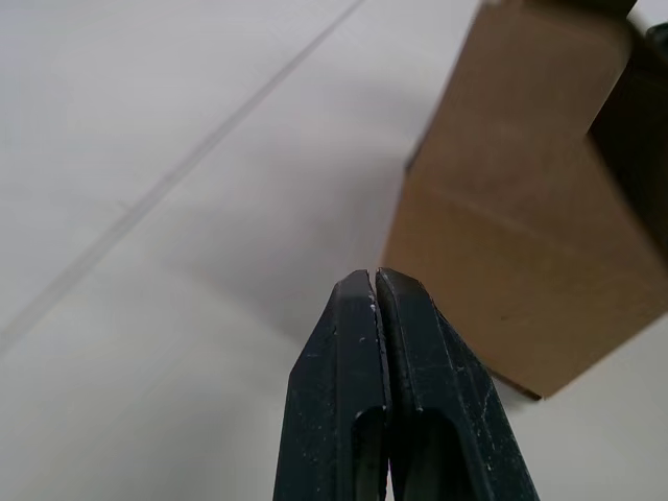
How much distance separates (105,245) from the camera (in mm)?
157

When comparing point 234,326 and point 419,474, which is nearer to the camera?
point 419,474

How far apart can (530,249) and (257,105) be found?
0.175 metres

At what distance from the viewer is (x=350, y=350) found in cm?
6.5

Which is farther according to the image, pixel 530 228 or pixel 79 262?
pixel 79 262

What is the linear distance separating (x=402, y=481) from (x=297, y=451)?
0.063 ft

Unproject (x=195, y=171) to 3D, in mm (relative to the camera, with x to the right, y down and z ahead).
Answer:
(-64, -35, 189)

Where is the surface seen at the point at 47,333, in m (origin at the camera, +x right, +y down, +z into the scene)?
(-0.095, 0.028, 0.135)

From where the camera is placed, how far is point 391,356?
6.5 centimetres

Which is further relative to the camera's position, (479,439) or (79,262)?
(79,262)

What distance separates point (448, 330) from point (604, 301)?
0.164 ft

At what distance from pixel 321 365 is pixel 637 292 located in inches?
2.90

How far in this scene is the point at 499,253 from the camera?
9.7 cm

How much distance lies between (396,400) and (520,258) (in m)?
0.053

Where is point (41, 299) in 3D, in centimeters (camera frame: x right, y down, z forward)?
(-10.1, 1.8, 14.1)

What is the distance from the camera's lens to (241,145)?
20.3cm

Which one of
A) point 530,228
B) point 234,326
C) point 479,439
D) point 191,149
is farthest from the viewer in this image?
point 191,149

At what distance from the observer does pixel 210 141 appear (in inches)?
7.99

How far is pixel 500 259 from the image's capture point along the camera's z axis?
0.323 ft

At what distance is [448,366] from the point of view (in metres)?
0.062

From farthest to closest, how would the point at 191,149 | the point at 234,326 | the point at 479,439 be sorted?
the point at 191,149
the point at 234,326
the point at 479,439

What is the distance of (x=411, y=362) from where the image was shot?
2.44 inches
